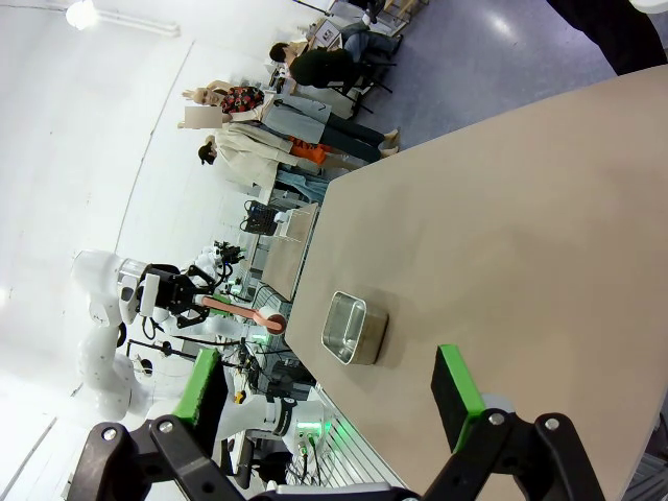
Which sits in front relative to the camera, the spot at pixel x=630, y=103 or the spot at pixel x=525, y=44?
Answer:
spot at pixel x=630, y=103
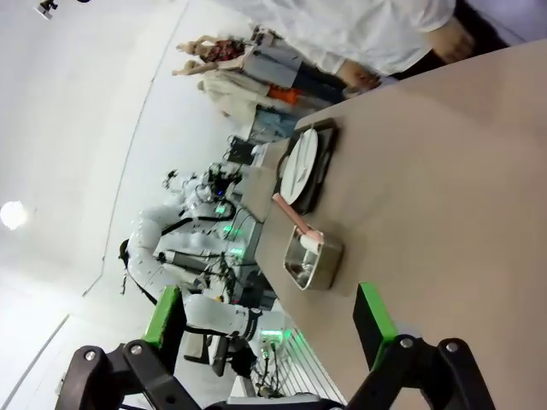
Which sits in front relative to the camera, the spot at pixel x=480, y=101 or the spot at pixel x=271, y=127?
Answer:
spot at pixel x=480, y=101
